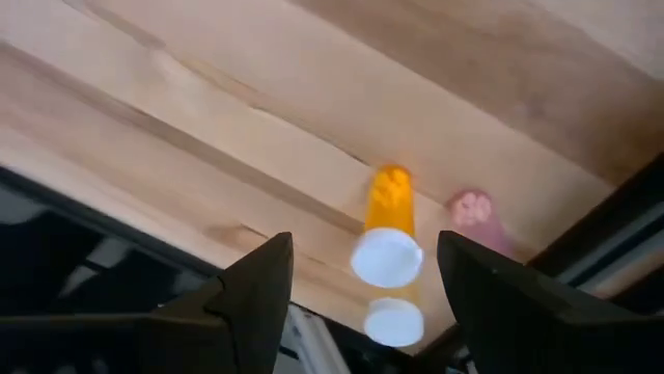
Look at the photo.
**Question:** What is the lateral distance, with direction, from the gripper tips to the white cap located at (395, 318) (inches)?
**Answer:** Right: 0.5 inches.

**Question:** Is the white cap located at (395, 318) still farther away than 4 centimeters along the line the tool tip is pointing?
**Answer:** No.

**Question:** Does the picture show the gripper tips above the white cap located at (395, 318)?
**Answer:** Yes.

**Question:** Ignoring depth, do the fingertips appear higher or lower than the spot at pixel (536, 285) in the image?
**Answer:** Higher.

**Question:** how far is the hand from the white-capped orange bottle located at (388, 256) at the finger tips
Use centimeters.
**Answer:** Approx. 2.7 centimeters.

